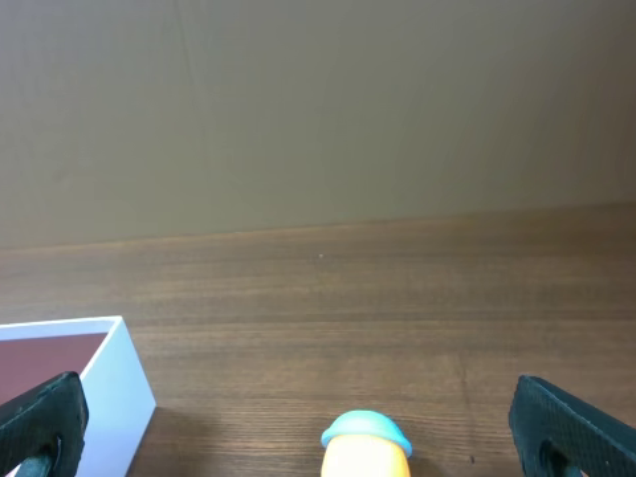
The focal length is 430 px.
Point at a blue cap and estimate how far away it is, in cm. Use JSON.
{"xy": [357, 423], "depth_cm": 25.8}
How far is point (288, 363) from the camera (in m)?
0.38
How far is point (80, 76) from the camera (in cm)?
57.0
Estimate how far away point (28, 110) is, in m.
0.60
